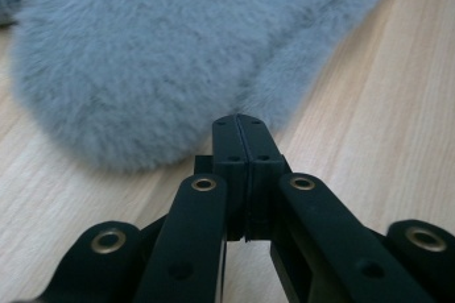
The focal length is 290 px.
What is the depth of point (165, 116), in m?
0.108
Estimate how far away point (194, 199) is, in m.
0.067
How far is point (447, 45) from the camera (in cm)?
17.1
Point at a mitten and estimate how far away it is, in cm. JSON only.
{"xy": [143, 61], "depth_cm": 11.9}
